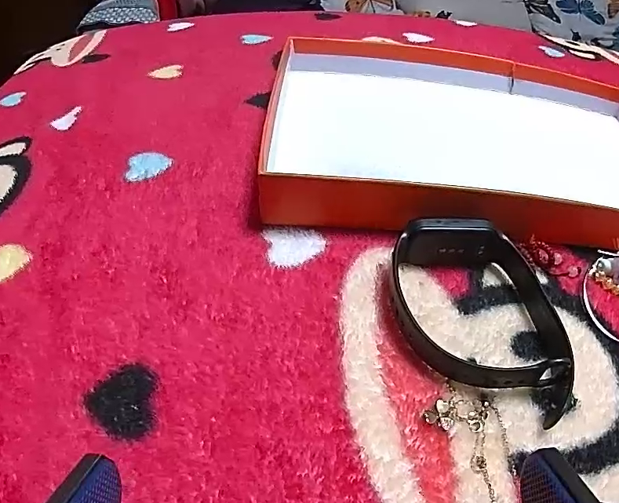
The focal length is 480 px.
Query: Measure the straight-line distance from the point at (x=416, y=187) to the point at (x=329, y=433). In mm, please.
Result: 117 mm.
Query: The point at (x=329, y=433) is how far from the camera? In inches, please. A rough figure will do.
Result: 6 in.
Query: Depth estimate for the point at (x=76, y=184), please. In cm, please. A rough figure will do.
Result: 28 cm.
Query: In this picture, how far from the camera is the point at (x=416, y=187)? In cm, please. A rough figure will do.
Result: 22 cm.
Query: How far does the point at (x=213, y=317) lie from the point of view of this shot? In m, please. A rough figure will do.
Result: 0.20 m.
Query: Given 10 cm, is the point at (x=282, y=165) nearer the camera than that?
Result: No.
